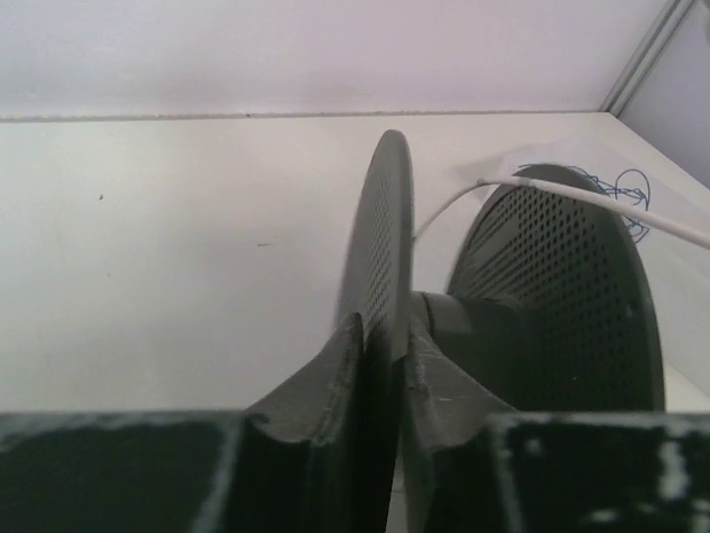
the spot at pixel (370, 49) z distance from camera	54 cm
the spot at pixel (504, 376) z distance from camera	17 cm
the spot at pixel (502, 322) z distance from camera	18 cm
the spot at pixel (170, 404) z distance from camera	28 cm
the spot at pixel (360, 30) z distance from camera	52 cm
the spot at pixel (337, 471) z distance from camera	6 cm
